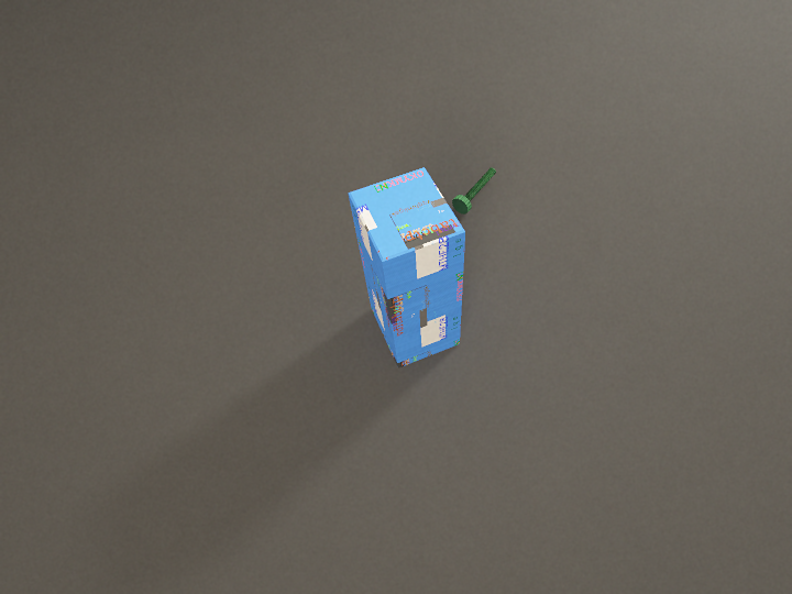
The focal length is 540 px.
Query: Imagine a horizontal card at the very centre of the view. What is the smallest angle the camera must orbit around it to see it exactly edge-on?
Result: Approximately 56°
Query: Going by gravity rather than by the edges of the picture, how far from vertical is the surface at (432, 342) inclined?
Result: Approximately 0°
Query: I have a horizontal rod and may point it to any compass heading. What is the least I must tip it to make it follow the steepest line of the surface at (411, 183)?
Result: Approximately 0°
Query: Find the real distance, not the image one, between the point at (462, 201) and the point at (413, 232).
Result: Approximately 0.12 meters
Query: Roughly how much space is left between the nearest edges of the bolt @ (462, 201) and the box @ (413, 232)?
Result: Approximately 0.06 meters
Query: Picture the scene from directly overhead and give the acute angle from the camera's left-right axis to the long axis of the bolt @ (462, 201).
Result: Approximately 52°
